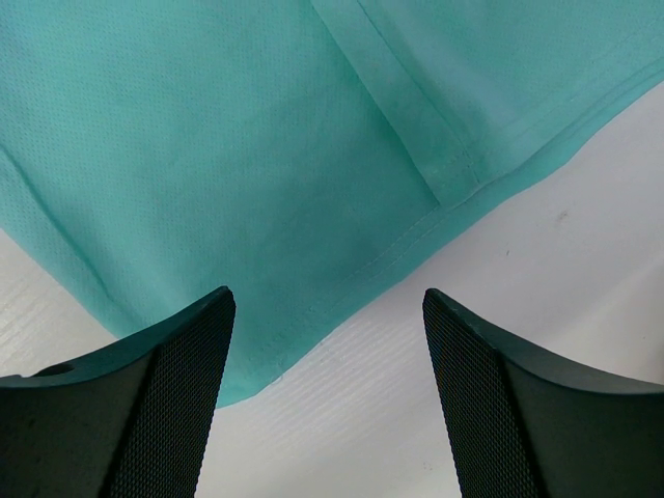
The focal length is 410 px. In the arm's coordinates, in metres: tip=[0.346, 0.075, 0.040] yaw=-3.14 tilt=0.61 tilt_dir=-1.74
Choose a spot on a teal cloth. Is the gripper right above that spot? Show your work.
Teal cloth: at (286, 150)
Spot straight below the gripper: (320, 275)
Error right in the image ~ -0.013 m
Error up in the image ~ 0.051 m
Image right, in the arm's axes = (cos(yaw), sin(yaw)) = (cos(-3.14), sin(-3.14)) = (-1.000, -0.002)
Image up, in the arm's axes = (-sin(yaw), cos(yaw)) = (0.002, -1.000)
Move = error right * image right + error up * image up = -0.013 * (-1.000, -0.002) + 0.051 * (0.002, -1.000) = (0.013, -0.051) m
Target = tip + move = (0.346, 0.075) + (0.013, -0.051) = (0.359, 0.024) m
Length of the move = sqrt(0.013**2 + (-0.051)**2) = 0.053 m
Lined up (within 0.02 m)? 0.053 >= 0.02, so no
